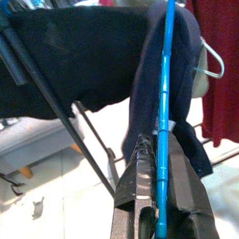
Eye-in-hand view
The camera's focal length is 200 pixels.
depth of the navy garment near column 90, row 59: 34 cm
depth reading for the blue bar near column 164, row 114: 8 cm
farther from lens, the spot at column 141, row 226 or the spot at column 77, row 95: the spot at column 77, row 95
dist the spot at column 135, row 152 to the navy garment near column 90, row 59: 29 cm
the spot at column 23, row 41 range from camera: 32 cm
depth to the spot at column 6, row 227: 95 cm
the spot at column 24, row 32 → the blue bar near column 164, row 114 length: 32 cm
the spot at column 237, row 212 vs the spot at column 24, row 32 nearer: the spot at column 24, row 32
